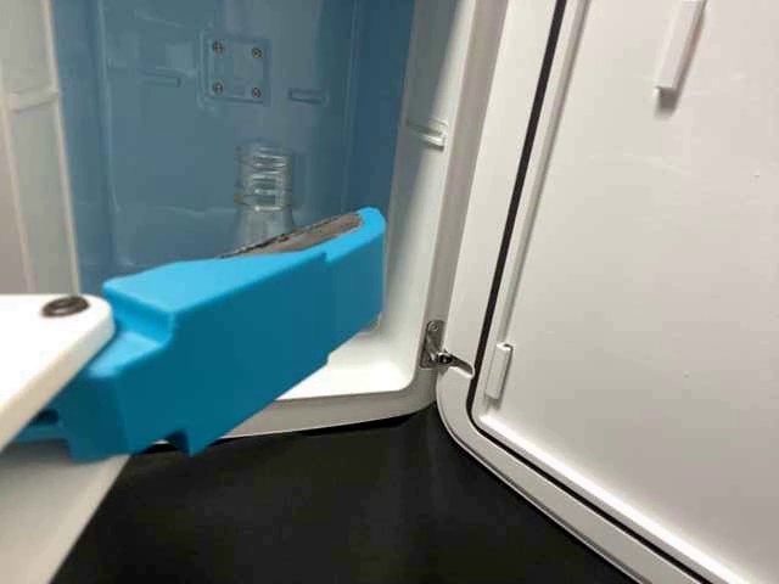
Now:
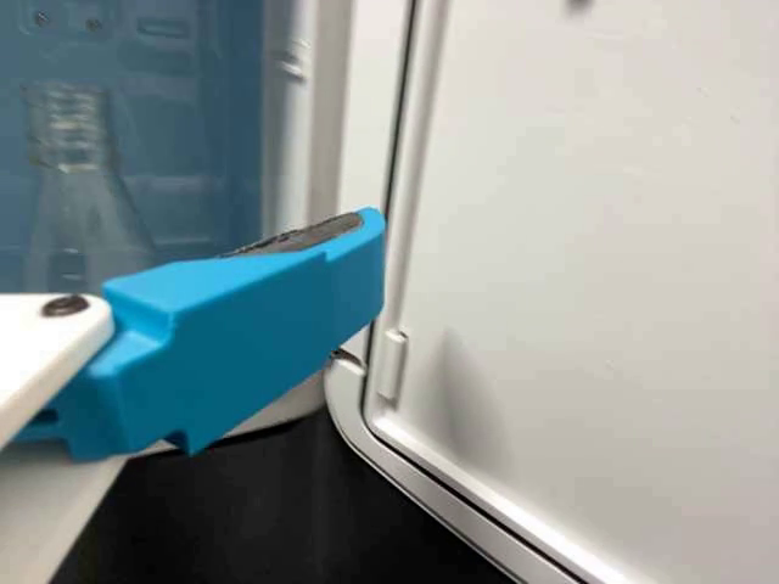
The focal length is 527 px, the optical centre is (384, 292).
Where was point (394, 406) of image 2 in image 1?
[497, 405]
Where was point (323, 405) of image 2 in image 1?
[433, 403]
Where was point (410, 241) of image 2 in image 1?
[522, 272]
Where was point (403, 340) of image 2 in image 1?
[509, 349]
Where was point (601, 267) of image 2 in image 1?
[682, 296]
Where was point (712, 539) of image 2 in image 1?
[767, 507]
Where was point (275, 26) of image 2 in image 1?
[415, 104]
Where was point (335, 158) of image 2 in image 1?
[461, 206]
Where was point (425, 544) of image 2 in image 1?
[523, 519]
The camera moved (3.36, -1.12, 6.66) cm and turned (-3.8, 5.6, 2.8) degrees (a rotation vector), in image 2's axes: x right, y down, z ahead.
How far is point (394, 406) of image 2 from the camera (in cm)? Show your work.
Match in image 1: (497, 405)
Lens distortion: small
With the camera's turn undone = (497, 405) rotated by (3.8, -5.6, -2.8) degrees = (447, 363)
Shift in x = 447 − 394 = 53 px
Pixels from centre = 447 − 384 = 63 px
Depth = (focal length × move right − pixels from centre × move ahead) / shift = (527 × 3.36 − 63 × 6.66) / 53 = (1770.72 − 419.58) / 53 = 1351.14 / 53 = 25.5 cm
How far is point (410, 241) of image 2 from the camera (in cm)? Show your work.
Match in image 1: (522, 272)
Lens distortion: small
With the camera's turn undone = (522, 272) rotated by (3.8, -5.6, -2.8) degrees = (467, 232)
Shift in x = 467 − 410 = 57 px
Pixels from centre = 467 − 384 = 83 px
Depth = (focal length × move right − pixels from centre × move ahead) / shift = (527 × 3.36 − 83 × 6.66) / 57 = (1770.72 − 552.78) / 57 = 1217.94 / 57 = 21.4 cm
